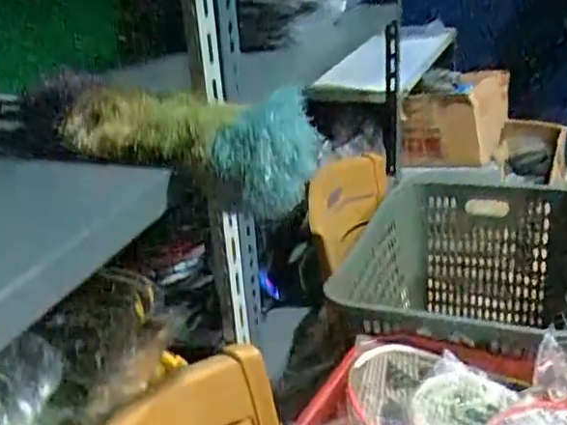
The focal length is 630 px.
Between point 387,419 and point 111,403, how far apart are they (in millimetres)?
351

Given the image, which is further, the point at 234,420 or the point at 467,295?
the point at 467,295

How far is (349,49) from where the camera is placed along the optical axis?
1324 mm

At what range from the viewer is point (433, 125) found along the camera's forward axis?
2.096m

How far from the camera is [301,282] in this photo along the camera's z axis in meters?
1.494

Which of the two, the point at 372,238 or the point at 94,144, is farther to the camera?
the point at 372,238

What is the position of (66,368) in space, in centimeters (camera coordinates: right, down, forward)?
(-24.5, 17.6, 71.5)

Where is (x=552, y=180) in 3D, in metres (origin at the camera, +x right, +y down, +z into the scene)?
(1.150, -0.138, 2.681)

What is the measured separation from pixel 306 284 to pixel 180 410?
29.72 inches

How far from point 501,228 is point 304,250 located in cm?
50.9

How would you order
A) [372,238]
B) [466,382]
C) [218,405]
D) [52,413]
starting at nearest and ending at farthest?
[52,413] < [218,405] < [466,382] < [372,238]

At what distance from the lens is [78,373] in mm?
723

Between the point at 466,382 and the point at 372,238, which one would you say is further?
the point at 372,238

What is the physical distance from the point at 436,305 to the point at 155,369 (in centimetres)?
91.3

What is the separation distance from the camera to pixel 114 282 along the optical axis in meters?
0.799

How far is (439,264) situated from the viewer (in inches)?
62.72

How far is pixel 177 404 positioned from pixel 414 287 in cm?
90.2

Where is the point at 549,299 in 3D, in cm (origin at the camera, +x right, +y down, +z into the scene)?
(64.1, 21.1, 151.7)

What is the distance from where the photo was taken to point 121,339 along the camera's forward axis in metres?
0.816

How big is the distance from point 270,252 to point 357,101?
23.31 inches

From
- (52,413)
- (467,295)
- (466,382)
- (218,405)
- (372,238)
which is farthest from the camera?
(467,295)

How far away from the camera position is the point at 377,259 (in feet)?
4.654

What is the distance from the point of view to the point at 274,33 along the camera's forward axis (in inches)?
39.41
